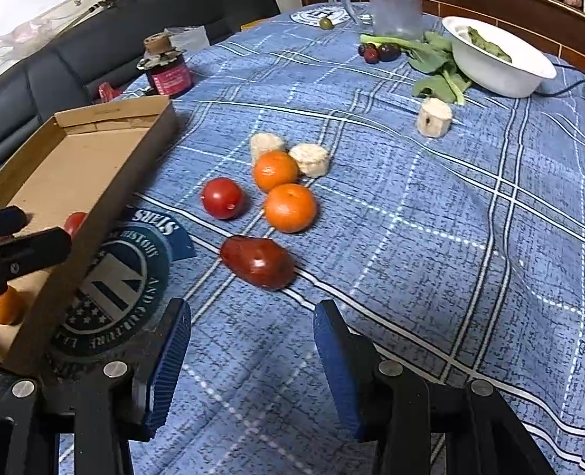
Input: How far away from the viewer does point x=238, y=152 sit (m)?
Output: 0.283 m.
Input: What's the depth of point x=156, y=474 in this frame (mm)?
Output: 124 mm.
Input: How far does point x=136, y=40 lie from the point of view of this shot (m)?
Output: 0.925 m.
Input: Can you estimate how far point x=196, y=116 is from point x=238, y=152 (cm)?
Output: 9.5 cm.
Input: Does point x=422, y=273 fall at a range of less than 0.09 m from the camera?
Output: Nope.
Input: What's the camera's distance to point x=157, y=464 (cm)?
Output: 12.8 cm.
